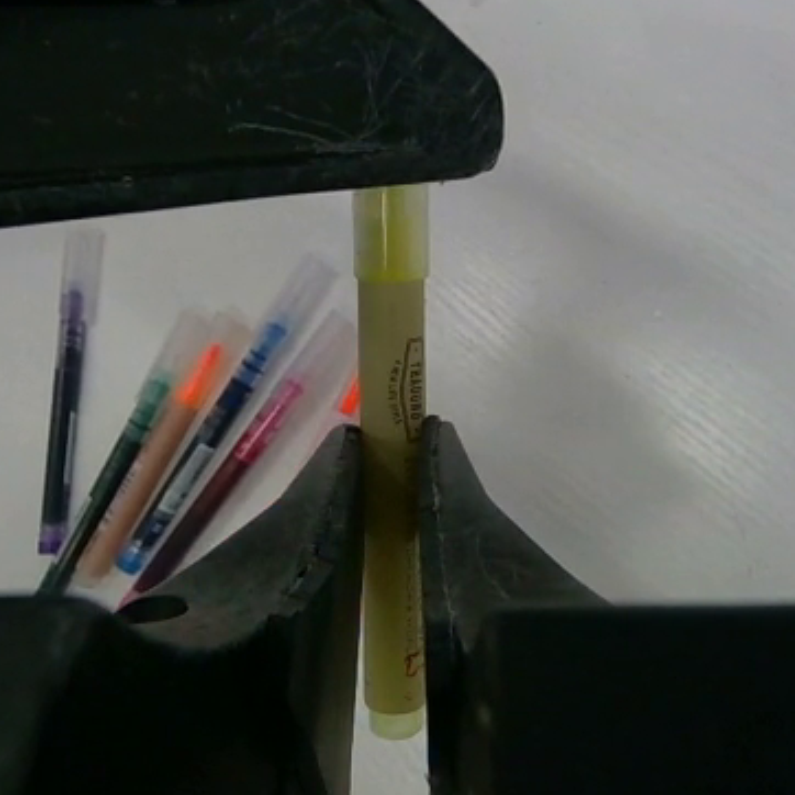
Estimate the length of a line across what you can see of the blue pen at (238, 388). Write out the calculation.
Actual size ≈ 14.1 cm
Edges: (119, 568), (324, 261)
Apparent size = √((324 - 119)² + (568 - 261)²) = 369 px
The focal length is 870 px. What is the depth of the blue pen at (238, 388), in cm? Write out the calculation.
Depth = focal length × actual size / apparent size = 870 × 14.1 / 369 = 33.2 cm
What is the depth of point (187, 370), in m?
0.345
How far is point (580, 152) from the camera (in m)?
0.314
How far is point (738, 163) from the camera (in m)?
0.292
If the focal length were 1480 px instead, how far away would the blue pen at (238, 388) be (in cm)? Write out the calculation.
Depth = focal length × actual size / apparent size = 1480 × 14.1 / 369 = 56.6 cm
